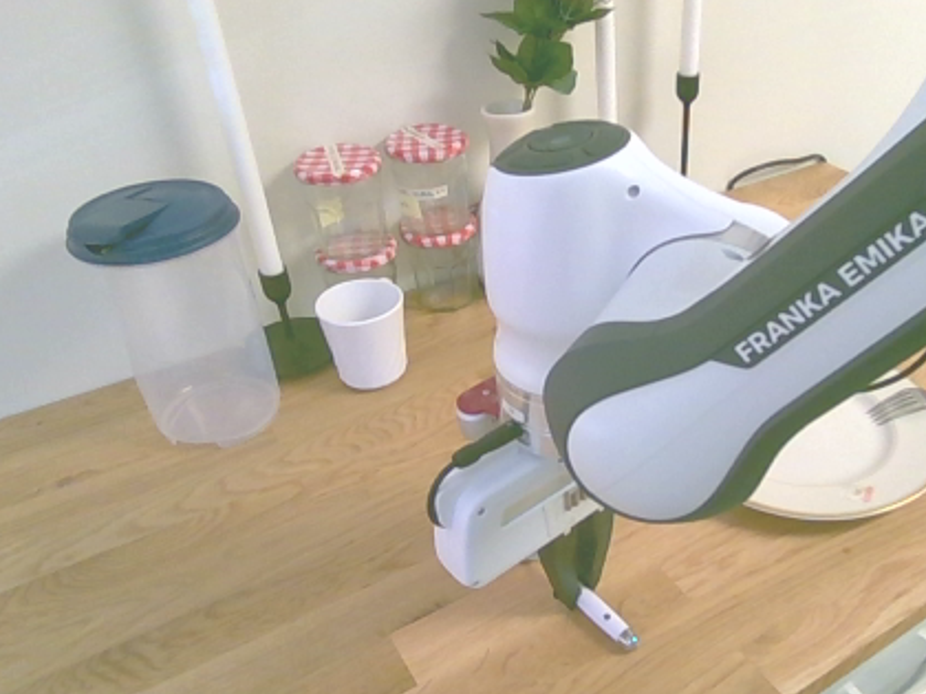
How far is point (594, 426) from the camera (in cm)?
35.0
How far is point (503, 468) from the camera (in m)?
0.50
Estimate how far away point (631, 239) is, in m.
0.42
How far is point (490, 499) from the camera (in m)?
0.49
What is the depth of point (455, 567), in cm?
50.9
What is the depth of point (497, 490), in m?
0.49
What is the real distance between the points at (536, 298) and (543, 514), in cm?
15.7
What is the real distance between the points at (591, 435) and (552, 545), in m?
0.24
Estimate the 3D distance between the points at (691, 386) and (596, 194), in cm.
12.1
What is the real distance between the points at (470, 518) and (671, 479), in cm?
17.5
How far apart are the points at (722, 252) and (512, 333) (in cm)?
12.3
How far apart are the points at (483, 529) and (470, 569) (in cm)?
2.8
